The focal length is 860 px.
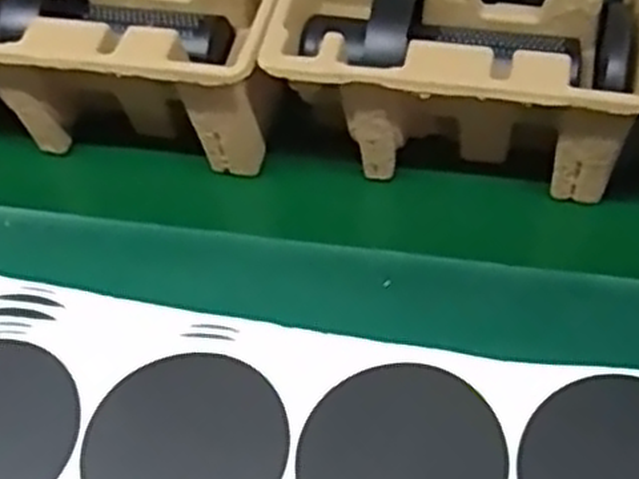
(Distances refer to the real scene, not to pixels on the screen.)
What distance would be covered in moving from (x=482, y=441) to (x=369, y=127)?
0.722 ft

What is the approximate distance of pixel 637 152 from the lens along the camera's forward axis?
0.547 meters

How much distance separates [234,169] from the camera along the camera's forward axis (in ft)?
1.933

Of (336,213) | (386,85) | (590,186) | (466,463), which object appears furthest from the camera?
(336,213)

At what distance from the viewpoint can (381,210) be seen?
1.939 feet

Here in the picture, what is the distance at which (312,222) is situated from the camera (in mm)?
597

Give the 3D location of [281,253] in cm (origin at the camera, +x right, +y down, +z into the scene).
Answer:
(-2.3, 0.9, 53.9)

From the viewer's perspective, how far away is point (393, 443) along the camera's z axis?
0.395 meters

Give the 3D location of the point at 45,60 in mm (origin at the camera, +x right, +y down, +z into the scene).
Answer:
(-158, -104, 515)

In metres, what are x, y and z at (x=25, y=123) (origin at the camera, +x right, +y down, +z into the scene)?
(-0.194, -0.077, 0.591)

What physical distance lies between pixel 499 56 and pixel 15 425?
1.074 feet

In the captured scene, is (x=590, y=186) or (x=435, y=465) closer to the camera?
(x=435, y=465)

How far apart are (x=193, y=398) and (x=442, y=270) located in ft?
0.595

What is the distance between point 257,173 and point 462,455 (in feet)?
0.893

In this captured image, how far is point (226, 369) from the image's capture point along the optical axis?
0.425 metres

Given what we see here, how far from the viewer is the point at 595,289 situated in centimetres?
50.2

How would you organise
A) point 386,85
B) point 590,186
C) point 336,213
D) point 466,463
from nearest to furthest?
point 466,463, point 386,85, point 590,186, point 336,213

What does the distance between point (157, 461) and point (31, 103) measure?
0.284m

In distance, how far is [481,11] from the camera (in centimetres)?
54.6

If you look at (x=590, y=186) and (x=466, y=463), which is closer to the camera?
(x=466, y=463)

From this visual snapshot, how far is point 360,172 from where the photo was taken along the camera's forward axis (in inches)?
22.74

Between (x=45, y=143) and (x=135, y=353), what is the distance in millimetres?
232

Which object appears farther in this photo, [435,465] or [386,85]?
[386,85]
